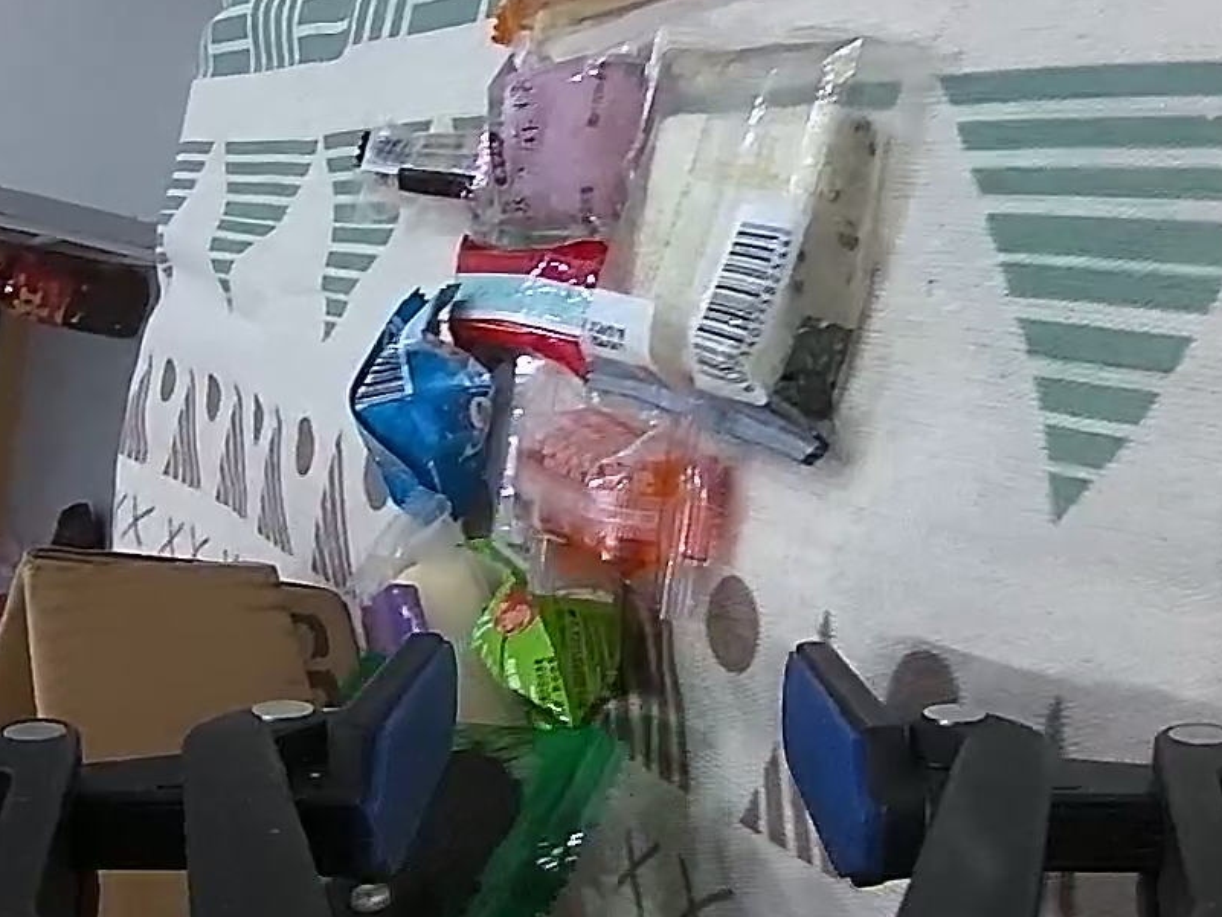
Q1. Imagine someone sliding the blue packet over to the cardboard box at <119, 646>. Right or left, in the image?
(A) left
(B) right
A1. (A) left

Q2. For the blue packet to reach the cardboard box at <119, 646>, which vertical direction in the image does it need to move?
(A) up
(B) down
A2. (B) down

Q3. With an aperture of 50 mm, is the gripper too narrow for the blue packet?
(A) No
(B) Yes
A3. (A) No

